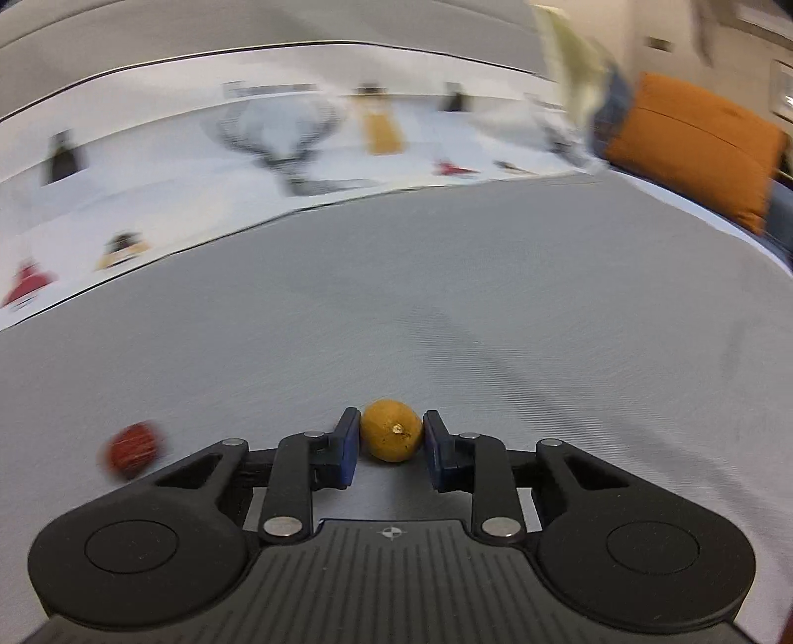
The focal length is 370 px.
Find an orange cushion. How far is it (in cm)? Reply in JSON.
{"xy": [684, 137], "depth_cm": 66.2}
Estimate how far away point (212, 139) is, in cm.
37.4
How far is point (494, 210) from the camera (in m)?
0.400
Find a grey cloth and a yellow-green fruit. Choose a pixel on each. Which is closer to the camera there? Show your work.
Grey cloth: at (582, 311), depth ≈ 23.7 cm
Yellow-green fruit: at (392, 428), depth ≈ 12.5 cm
Depths: 12.5 < 23.7
Closer: yellow-green fruit
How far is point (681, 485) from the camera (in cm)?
12.3
